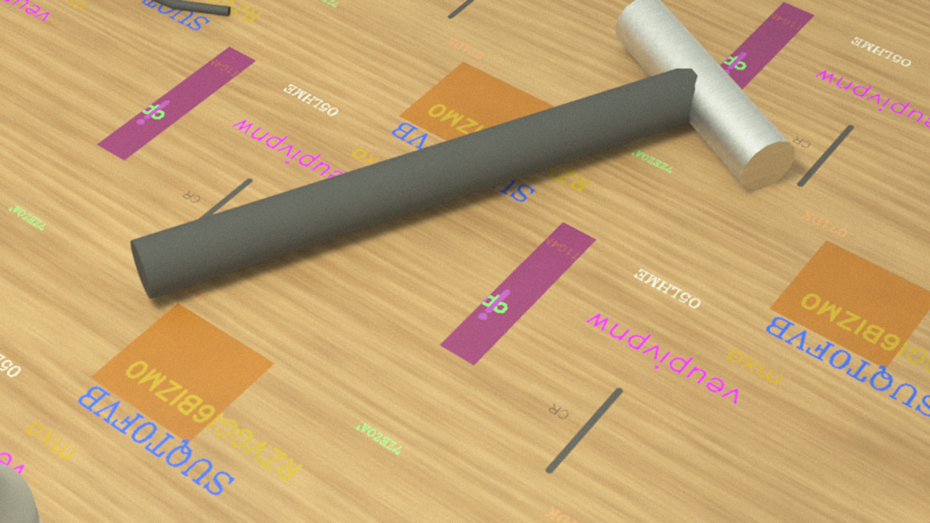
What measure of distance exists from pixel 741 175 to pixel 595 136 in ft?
0.212

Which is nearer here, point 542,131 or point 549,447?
point 549,447

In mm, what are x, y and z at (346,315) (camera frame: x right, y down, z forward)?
(-48, 22, 641)

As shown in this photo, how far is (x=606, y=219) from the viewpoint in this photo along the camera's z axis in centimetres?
68.0

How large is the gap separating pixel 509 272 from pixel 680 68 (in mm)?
130

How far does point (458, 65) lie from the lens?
748 millimetres

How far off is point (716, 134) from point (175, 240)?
9.28 inches

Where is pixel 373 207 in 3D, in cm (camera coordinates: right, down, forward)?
(-3.8, -2.2, 65.8)

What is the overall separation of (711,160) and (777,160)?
33 millimetres

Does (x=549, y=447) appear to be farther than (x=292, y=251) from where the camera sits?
No

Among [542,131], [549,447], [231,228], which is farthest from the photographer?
[542,131]

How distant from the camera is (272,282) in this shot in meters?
0.653

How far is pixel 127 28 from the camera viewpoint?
0.764 m

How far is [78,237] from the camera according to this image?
669 millimetres

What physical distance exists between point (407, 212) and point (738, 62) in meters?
0.189

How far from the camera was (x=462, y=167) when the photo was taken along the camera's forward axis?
0.669m

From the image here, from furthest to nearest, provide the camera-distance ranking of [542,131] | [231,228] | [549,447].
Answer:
[542,131] → [231,228] → [549,447]

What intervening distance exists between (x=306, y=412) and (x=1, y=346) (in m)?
0.126

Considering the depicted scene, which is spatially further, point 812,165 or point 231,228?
point 812,165

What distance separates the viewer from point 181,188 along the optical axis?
27.16 inches

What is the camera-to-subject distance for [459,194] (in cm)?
67.5

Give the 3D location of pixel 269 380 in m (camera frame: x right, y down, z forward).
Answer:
(-0.076, 0.046, 0.618)

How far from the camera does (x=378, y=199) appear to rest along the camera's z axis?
658 mm
